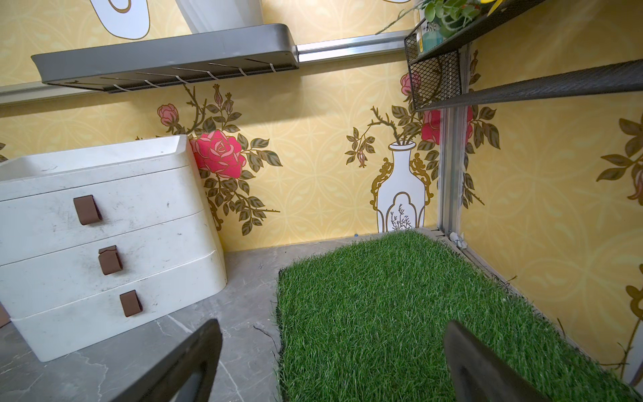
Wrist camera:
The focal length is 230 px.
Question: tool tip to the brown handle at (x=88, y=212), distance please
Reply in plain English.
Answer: The Euclidean distance from the gripper fingertips to the brown handle at (x=88, y=212) is 41.7 cm.

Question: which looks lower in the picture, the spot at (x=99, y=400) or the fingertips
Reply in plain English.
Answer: In the picture, the spot at (x=99, y=400) appears lower than the fingertips.

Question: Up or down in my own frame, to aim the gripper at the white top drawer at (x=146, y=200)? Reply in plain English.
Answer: For pointing at the white top drawer at (x=146, y=200), the required vertical shift in the gripper frame is down.

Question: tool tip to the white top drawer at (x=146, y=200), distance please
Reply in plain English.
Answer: The Euclidean distance from the gripper fingertips to the white top drawer at (x=146, y=200) is 40.0 cm.

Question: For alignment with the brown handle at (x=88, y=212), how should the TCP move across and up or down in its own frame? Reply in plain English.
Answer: To center the brown handle at (x=88, y=212) on the tool axis, the gripper moves 34.9 cm to the left and 7.0 cm down.

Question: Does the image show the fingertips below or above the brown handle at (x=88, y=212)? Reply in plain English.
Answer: In the image, the fingertips are below the brown handle at (x=88, y=212).

